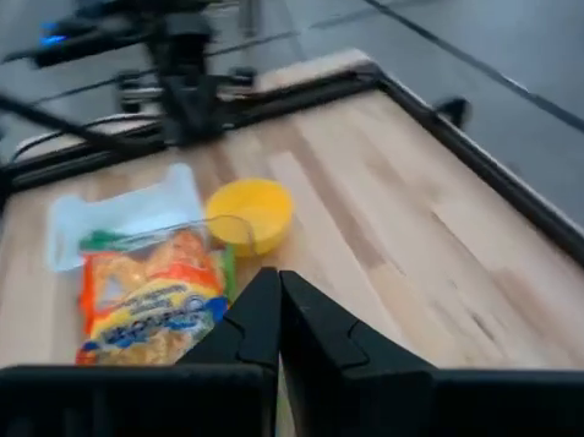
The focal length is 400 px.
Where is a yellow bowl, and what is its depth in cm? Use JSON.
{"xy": [249, 209], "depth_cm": 56.6}
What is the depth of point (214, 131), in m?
0.732
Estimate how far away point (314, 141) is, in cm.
69.0
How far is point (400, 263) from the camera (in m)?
0.495
